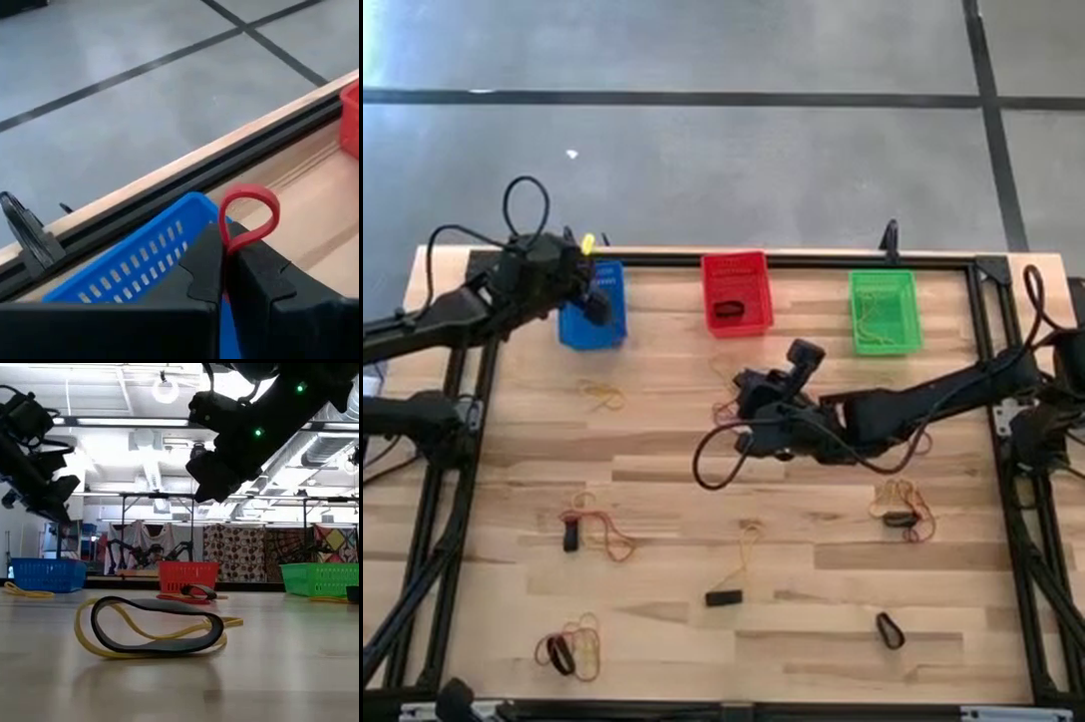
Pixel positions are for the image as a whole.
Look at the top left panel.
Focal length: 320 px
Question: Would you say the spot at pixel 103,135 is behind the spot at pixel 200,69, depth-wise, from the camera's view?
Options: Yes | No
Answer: No

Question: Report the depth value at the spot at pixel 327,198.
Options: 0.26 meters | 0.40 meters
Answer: 0.26 meters

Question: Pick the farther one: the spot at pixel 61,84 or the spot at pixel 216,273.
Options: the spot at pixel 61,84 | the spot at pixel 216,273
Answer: the spot at pixel 61,84

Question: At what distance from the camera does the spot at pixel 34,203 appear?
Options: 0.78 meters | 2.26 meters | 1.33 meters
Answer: 1.33 meters

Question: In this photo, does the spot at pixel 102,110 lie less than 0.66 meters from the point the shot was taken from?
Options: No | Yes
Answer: No

